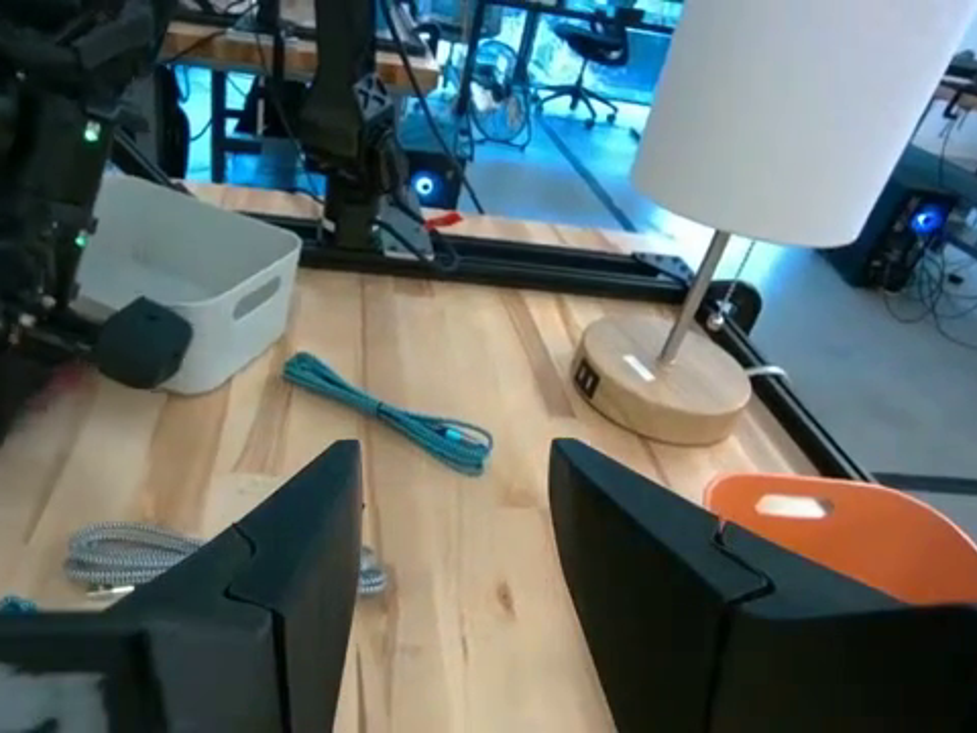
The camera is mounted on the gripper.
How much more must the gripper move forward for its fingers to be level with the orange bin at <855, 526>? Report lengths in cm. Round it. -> Approx. 21cm.
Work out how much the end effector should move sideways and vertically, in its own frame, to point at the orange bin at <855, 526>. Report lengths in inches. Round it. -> Move 9in right and 6in down.
